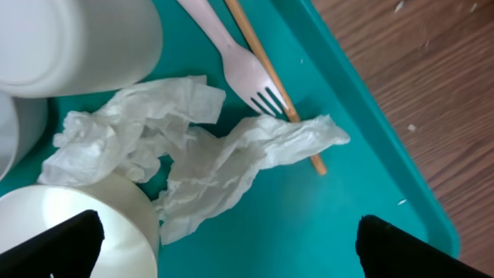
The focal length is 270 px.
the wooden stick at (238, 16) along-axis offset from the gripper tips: 4 inches.
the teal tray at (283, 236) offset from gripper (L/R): Right 2 inches.
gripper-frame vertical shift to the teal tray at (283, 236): It's 4 inches down.
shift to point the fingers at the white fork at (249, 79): Right 0 inches, up 1 inch.
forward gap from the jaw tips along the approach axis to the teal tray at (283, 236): 4 inches.
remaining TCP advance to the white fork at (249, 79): 4 inches.
